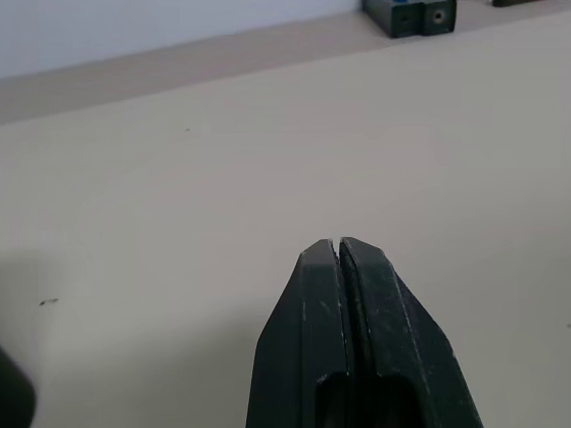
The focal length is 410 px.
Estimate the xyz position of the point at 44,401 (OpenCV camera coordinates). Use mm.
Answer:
(-103, 81, 173)

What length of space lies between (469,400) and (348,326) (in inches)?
0.83

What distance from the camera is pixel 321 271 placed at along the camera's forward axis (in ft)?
0.251

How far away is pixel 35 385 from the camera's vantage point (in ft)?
0.588

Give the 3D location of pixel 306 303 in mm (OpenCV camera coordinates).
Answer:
(4, 15, 69)

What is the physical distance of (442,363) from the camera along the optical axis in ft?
0.196

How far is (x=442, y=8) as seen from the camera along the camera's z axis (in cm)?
47.4

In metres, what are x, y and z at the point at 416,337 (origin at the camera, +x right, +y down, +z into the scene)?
(0.021, 0.020, 0.063)

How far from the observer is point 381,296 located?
69 millimetres

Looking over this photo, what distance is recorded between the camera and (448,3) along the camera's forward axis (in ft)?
1.546

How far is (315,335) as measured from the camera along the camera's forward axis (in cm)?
6.3

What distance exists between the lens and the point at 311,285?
7.3cm

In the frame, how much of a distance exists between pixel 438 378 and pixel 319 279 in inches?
1.03

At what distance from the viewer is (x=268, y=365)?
0.061m
